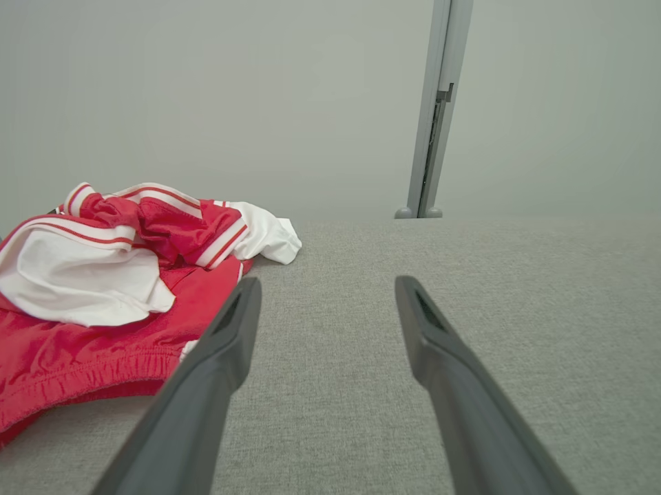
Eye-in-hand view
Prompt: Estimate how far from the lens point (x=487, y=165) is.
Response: around 77.0 cm

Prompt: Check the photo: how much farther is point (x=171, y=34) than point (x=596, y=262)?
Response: around 27.3 cm

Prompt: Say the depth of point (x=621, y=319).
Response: around 26.0 cm

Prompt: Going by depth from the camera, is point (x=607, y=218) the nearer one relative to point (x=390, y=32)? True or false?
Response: true

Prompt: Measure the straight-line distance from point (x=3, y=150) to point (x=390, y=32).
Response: around 82.3 cm

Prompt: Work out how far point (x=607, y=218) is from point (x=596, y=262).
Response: around 18.5 cm

